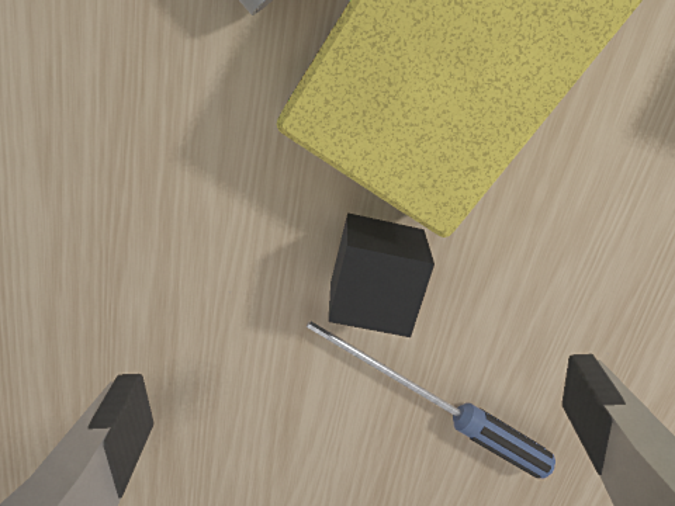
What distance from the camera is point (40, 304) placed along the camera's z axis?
23.5cm

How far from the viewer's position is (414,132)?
6.55 inches

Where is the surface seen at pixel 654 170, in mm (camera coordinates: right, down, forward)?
(119, -31, 206)

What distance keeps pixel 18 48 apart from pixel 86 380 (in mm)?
136

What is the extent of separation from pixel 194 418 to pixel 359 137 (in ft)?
0.523

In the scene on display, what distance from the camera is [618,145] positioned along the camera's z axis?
20.2 centimetres

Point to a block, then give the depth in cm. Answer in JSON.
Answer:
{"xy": [380, 276], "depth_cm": 19.2}

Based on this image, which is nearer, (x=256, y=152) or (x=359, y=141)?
(x=359, y=141)

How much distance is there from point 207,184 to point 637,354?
0.195m

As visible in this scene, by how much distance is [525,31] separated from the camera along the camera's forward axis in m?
0.154

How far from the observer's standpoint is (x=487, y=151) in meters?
0.168

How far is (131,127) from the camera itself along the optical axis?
20.4 cm

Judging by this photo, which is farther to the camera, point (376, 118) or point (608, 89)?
point (608, 89)

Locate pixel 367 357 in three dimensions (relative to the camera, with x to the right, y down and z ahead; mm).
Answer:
(13, 43, 234)

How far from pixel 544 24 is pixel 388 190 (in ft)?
0.209

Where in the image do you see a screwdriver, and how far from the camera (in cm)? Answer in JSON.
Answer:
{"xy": [468, 419], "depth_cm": 24.1}

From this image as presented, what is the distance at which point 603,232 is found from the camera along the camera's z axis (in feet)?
0.710

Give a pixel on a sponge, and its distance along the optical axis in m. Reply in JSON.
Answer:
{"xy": [442, 93], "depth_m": 0.161}

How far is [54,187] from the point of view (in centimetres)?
21.4
